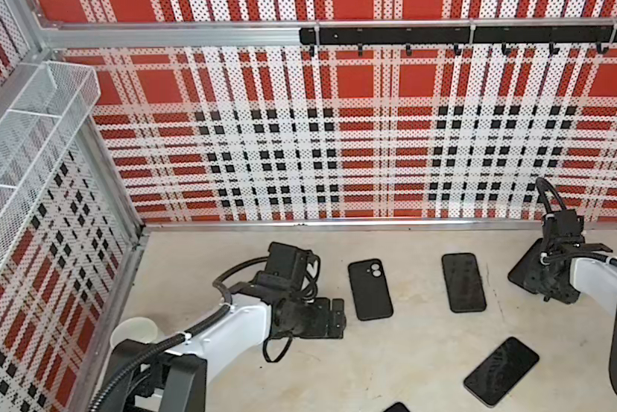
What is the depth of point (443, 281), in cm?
113.5
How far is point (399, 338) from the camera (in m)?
1.057
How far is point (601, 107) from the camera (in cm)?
105.9
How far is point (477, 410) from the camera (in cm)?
96.0
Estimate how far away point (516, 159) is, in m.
1.165
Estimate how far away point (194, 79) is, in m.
0.996
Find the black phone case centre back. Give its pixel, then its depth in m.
(372, 298), 1.100 m
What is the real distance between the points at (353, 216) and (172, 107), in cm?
44.8
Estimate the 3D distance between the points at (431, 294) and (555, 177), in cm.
38.9
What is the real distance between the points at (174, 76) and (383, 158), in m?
0.435
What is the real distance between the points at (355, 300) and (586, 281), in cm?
46.1
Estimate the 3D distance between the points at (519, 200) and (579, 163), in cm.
15.2
